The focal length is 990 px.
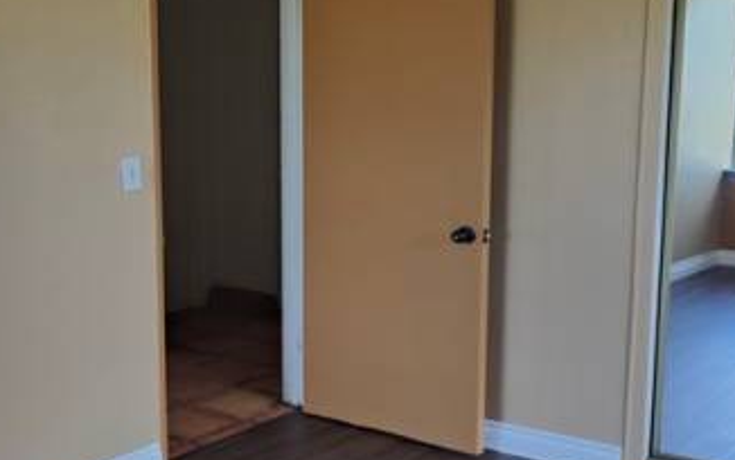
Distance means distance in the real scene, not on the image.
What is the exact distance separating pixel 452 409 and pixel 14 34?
7.29ft

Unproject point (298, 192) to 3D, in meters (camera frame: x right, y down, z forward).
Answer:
(-0.31, -0.17, 4.36)

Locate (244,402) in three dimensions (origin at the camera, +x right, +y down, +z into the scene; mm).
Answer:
(-578, 798, 4623)

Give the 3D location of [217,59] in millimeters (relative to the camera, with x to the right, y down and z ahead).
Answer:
(-904, -1022, 5855)

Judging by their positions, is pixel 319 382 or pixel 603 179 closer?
pixel 603 179

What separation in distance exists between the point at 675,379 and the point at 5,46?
116 inches

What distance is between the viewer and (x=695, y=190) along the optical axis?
4.34 meters

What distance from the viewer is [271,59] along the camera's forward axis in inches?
223

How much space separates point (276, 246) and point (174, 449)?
1951mm

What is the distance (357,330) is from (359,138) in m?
0.83

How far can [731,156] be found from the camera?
449 cm

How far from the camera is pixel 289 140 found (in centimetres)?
434

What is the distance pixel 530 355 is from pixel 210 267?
8.74ft

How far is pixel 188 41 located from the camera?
5880mm

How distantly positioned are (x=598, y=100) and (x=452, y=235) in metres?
0.76

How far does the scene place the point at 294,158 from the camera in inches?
171

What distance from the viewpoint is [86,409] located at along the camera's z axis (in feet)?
11.7

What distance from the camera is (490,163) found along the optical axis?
3.87 metres

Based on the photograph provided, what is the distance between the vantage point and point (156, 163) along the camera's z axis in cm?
367

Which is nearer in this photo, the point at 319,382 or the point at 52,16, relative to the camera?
the point at 52,16

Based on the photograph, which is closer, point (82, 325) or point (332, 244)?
point (82, 325)
